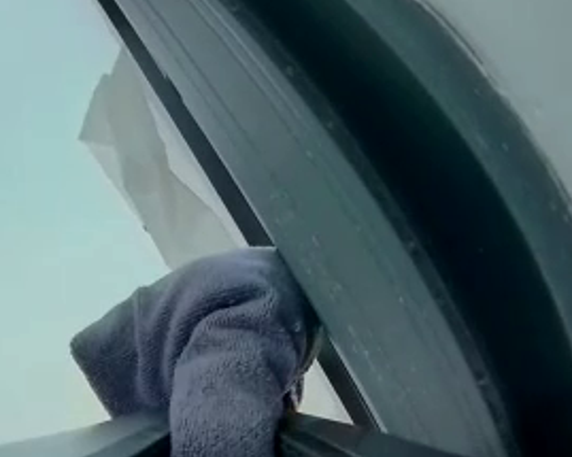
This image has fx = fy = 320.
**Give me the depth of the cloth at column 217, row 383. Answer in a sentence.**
Measured from the camera, the cloth at column 217, row 383 is 8.0cm away.

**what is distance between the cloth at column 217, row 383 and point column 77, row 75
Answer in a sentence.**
The segment joining the cloth at column 217, row 383 and point column 77, row 75 has a length of 31.5cm.

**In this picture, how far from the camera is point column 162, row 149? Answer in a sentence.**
The distance from the camera to point column 162, row 149 is 18.8cm.

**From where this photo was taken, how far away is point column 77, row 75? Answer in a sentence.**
By my estimate, point column 77, row 75 is 25.5cm from the camera.

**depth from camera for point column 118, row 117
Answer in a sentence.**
Point column 118, row 117 has a depth from the camera of 21.8cm.

